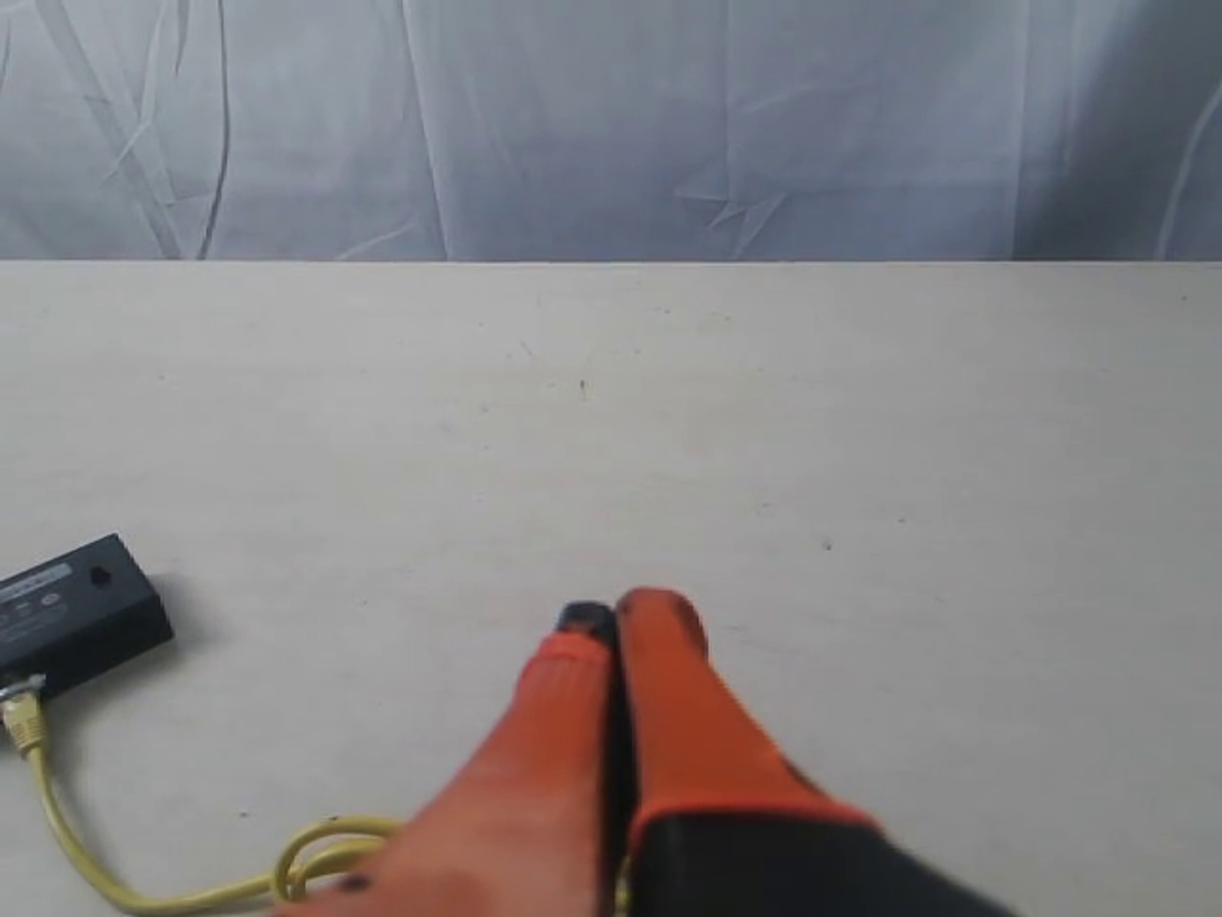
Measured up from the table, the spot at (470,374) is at 0.0 cm.
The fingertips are 17.9 cm off the table.
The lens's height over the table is 27.2 cm.
